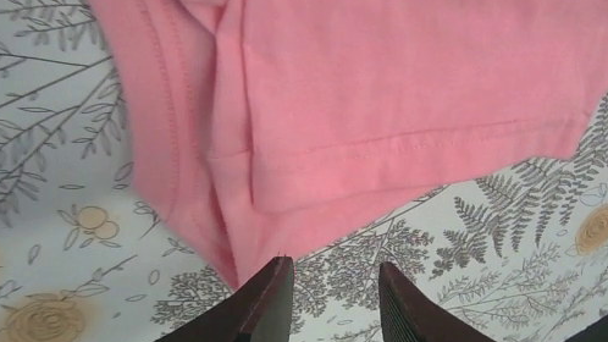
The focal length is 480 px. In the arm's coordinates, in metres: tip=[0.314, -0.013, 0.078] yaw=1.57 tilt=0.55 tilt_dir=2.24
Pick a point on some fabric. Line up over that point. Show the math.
Fabric: pixel (309, 88)
Spot straight below the gripper: (279, 199)
Error right in the image: about 0.015 m
Error up in the image: about 0.041 m
Image right, in the arm's axes = (cos(yaw), sin(yaw)) = (cos(1.57), sin(1.57)) = (0.001, 1.000)
Image up, in the arm's axes = (-sin(yaw), cos(yaw)) = (-1.000, 0.001)
Move = error right * image right + error up * image up = 0.015 * (0.001, 1.000) + 0.041 * (-1.000, 0.001) = (-0.041, 0.015) m
Goal = tip + move = (0.314, -0.013) + (-0.041, 0.015) = (0.273, 0.002) m
Length of the move = sqrt((-0.041)^2 + 0.015^2) = 0.044 m
Already lined up (within 0.02 m)? 0.044 >= 0.02, so no
